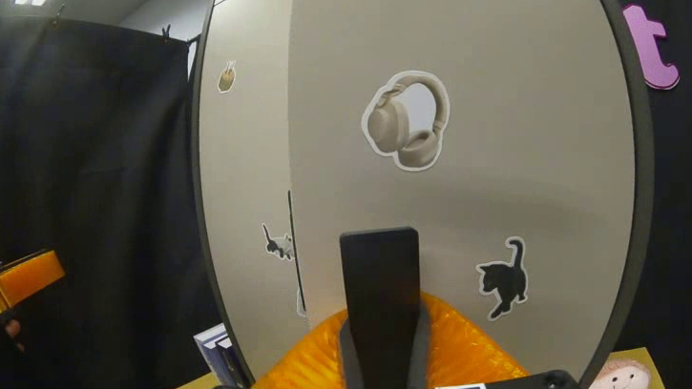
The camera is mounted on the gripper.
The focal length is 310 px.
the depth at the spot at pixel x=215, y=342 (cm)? ~51.6cm.
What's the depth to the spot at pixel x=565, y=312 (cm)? ~12.2cm.
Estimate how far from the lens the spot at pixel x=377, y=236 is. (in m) ~0.117m.
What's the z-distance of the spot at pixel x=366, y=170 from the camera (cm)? ~14.5cm.
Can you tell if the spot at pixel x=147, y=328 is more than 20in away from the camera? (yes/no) Yes.
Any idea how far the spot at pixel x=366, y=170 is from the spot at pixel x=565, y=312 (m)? ~0.140m.
